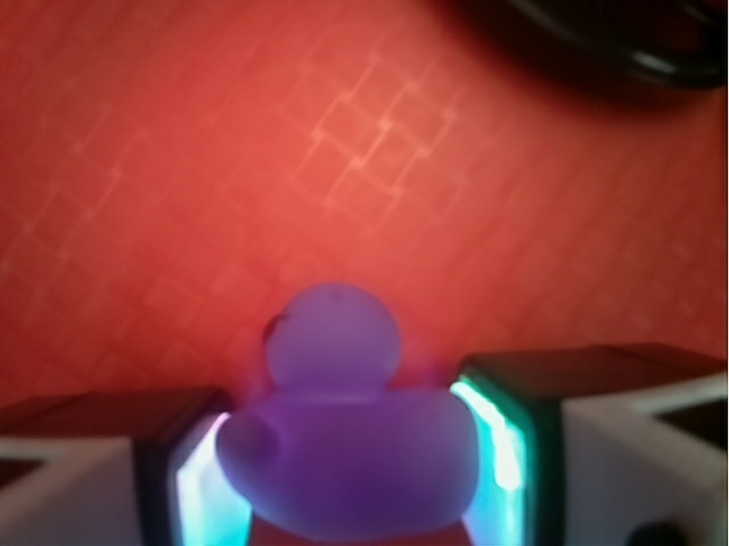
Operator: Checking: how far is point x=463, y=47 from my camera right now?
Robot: 2.6 inches
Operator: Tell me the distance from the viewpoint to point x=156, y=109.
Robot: 2.4 inches
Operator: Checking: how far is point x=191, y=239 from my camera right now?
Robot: 2.5 inches
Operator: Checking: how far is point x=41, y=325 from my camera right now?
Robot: 2.4 inches
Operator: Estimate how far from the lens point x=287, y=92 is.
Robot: 2.5 inches
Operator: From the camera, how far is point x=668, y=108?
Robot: 2.7 inches
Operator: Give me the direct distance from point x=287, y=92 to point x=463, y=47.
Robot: 1.3 inches
